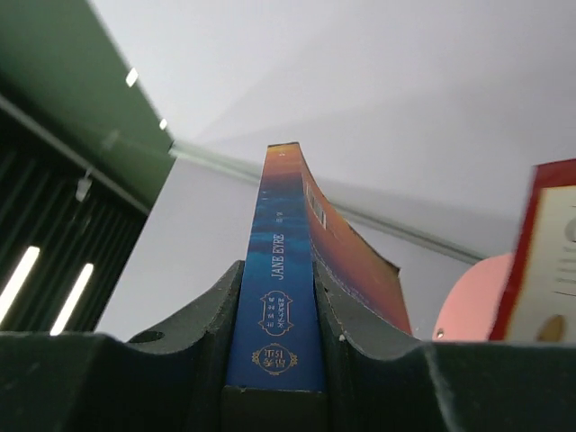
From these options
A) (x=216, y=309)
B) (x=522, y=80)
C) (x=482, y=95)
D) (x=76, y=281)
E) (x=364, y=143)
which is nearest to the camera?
(x=216, y=309)

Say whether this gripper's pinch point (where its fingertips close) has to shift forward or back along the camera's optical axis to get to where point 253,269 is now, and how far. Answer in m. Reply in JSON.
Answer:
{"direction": "back", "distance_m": 0.028}

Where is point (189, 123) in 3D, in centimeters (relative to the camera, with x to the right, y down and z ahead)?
(-19.8, -19.2, 70.9)

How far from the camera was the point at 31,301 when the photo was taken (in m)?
2.25

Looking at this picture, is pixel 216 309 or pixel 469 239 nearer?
pixel 216 309

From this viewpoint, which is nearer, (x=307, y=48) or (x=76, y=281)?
(x=307, y=48)

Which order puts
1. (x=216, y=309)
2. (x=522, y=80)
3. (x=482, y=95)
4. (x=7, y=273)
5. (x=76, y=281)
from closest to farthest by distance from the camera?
(x=216, y=309) < (x=522, y=80) < (x=482, y=95) < (x=7, y=273) < (x=76, y=281)

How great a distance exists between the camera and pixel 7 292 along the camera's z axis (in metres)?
2.03

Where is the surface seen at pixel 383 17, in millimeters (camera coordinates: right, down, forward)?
(89, -186, 323)

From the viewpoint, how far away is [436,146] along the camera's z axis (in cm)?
49.6

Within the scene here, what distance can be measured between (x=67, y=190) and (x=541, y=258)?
2507 millimetres

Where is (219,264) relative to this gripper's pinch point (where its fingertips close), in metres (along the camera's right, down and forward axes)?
(-0.164, 0.090, 0.715)

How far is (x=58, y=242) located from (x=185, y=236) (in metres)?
1.88

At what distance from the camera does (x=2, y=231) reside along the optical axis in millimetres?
1806

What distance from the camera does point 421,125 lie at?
46.1 centimetres

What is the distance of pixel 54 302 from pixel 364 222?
248.5 centimetres

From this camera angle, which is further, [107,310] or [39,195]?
[39,195]

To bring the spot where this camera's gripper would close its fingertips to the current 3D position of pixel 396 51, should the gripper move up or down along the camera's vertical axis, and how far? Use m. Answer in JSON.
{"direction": "up", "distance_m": 0.190}

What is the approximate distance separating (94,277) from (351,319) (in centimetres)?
317.9

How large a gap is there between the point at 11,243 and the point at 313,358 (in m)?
2.36

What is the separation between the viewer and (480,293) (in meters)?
0.38

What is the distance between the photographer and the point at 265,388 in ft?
0.26

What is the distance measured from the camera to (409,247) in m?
0.90

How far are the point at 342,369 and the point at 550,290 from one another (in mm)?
168

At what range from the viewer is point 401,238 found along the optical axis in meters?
0.90

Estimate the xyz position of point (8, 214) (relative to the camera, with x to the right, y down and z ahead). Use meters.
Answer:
(-1.460, -0.023, 1.821)

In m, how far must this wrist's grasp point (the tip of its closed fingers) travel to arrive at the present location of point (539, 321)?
0.14
